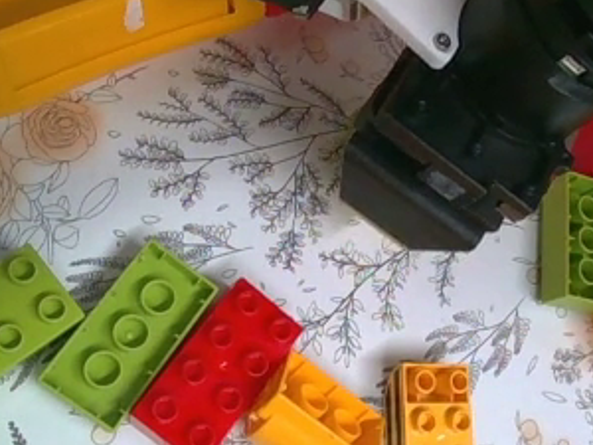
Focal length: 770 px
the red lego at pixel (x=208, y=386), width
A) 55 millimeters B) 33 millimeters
B
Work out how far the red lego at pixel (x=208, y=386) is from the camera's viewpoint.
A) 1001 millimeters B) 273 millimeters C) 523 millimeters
B
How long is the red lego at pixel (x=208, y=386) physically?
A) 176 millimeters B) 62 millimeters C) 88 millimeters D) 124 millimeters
B
